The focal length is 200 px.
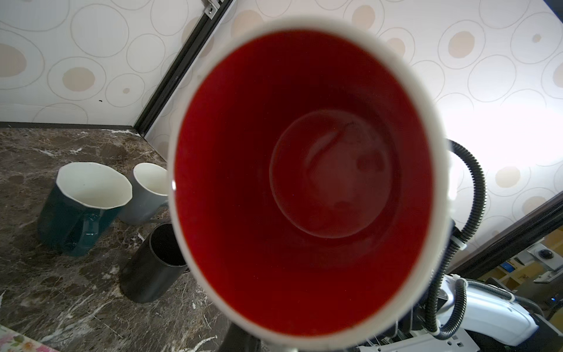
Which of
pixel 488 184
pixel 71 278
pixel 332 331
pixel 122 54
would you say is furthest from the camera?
pixel 488 184

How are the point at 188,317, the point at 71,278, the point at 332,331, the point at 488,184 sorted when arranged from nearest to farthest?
the point at 332,331 → the point at 71,278 → the point at 188,317 → the point at 488,184

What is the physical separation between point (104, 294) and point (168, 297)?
0.309ft

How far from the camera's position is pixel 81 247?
0.787 feet

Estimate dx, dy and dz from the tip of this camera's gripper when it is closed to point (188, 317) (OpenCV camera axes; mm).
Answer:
(-162, 188, 258)

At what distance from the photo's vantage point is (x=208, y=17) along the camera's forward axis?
0.55 metres

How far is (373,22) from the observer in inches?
20.37

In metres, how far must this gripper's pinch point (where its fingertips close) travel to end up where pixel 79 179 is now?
0.32

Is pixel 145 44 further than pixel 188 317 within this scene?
Yes

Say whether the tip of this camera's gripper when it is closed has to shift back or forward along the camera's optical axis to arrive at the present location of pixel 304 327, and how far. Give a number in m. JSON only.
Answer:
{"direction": "back", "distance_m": 0.045}

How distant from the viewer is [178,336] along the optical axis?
1.056 feet

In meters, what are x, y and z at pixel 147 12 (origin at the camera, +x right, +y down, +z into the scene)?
(-0.294, -0.339, 0.437)

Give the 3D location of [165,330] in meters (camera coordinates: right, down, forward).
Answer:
(-0.182, 0.232, 0.314)

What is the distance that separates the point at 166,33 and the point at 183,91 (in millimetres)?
155

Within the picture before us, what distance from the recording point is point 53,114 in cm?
43.2

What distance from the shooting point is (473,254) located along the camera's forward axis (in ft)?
1.91

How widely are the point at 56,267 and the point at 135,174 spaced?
0.512 ft

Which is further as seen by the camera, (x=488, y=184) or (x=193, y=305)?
(x=488, y=184)

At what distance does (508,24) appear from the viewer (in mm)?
472

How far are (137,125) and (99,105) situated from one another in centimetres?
14.3

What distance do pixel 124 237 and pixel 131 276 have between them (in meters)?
0.10

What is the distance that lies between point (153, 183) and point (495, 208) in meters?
0.88

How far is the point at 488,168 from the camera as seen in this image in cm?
53.8

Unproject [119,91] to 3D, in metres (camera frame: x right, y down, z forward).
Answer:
(-0.425, -0.207, 0.523)

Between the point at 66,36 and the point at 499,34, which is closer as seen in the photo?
the point at 66,36

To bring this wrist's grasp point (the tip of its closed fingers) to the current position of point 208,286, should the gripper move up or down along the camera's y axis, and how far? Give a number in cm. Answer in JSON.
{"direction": "up", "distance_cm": 2.2}

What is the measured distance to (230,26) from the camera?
22.63 inches
